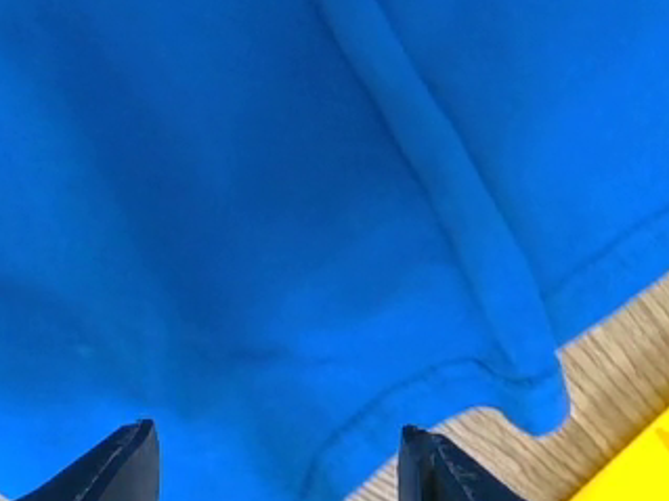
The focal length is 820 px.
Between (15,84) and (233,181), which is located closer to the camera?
(15,84)

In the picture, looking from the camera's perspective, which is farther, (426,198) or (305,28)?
(426,198)

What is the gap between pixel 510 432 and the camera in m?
0.220

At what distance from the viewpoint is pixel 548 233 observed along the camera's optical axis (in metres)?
0.183

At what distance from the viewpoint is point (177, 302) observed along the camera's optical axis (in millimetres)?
163

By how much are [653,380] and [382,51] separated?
0.431 ft

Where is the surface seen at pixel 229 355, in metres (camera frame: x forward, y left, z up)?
(0.174, 0.022, -0.023)

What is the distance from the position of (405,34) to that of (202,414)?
89 millimetres

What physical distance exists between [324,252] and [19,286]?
5.9cm

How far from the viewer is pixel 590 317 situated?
0.201 m

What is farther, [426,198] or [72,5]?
[426,198]

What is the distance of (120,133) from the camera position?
0.464 ft

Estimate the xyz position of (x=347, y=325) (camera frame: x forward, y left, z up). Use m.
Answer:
(0.178, -0.003, -0.017)

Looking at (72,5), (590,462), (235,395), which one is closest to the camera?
(72,5)

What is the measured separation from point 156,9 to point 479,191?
7.3cm

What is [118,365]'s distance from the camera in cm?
16.6

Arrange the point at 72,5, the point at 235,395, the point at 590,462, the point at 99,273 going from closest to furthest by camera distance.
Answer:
the point at 72,5 < the point at 99,273 < the point at 235,395 < the point at 590,462

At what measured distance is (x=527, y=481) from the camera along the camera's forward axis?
0.235 metres

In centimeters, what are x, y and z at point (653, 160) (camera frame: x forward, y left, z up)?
(18.2, -6.8, 1.9)

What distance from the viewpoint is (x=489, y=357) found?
0.197m

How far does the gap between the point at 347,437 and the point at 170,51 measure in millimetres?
104

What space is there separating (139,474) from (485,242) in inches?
3.50

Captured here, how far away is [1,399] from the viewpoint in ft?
0.524
